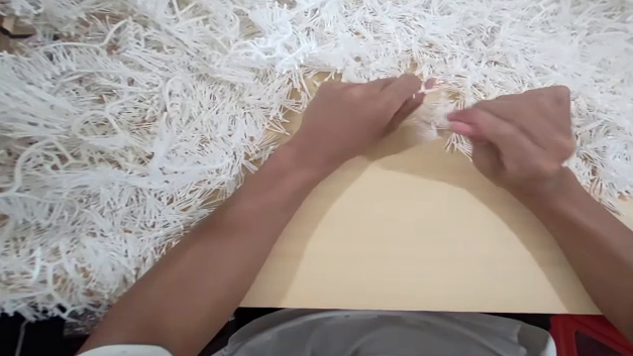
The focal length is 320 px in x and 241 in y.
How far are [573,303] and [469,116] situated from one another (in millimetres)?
255

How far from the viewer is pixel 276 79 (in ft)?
0.989

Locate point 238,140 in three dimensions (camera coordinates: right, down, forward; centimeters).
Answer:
(-7.0, -4.7, 30.3)

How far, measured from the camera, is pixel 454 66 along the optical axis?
284 millimetres

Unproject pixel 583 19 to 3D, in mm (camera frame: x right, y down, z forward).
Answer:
(255, -199, 248)

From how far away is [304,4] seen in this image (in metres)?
0.282

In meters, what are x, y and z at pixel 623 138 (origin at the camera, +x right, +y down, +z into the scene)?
(0.285, -0.046, 0.253)

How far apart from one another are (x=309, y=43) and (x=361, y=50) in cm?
5.1

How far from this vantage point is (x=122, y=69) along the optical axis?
0.290 metres

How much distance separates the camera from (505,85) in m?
0.275

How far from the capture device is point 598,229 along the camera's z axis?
0.227 meters

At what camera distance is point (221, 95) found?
0.304 m

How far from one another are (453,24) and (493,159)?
196mm

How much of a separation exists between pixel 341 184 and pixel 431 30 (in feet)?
0.723

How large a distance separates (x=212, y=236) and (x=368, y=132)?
0.500 ft

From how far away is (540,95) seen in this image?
16.5 cm

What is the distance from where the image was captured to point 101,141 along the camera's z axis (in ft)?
0.868
